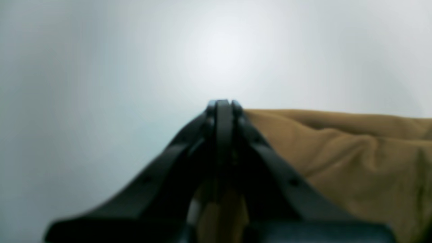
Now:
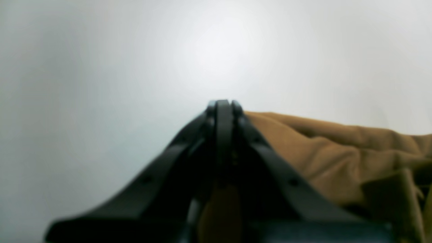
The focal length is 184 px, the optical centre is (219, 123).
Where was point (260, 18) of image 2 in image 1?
[287, 11]
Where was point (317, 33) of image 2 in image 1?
[342, 26]
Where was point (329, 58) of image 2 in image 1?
[354, 51]
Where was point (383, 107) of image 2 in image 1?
[408, 102]
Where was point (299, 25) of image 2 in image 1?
[325, 18]
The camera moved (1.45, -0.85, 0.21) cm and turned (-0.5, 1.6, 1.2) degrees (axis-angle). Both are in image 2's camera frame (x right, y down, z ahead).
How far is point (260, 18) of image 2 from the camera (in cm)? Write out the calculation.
Same point in image 1: (287, 11)
Lens distortion: small
Corrected for the turn = (287, 11) rotated by (0.5, -1.6, -1.2) degrees = (279, 9)
Disparity in x = 279 - 260 = 19 px
Pixels from centre = 279 - 219 = 60 px
Depth = (focal length * move right - pixels from centre * move ahead) / disparity = (184 * 1.45 - 60 * 0.21) / 19 = (266.8 - 12.6) / 19 = 254.2 / 19 = 13.4 cm
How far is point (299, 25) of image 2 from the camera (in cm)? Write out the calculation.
Same point in image 1: (325, 18)
Lens distortion: small
Corrected for the turn = (325, 18) rotated by (0.5, -1.6, -1.2) degrees = (317, 15)
Disparity in x = 317 - 299 = 18 px
Pixels from centre = 317 - 219 = 98 px
Depth = (focal length * move right - pixels from centre * move ahead) / disparity = (184 * 1.45 - 98 * 0.21) / 18 = (266.8 - 20.58) / 18 = 246.22 / 18 = 13.7 cm
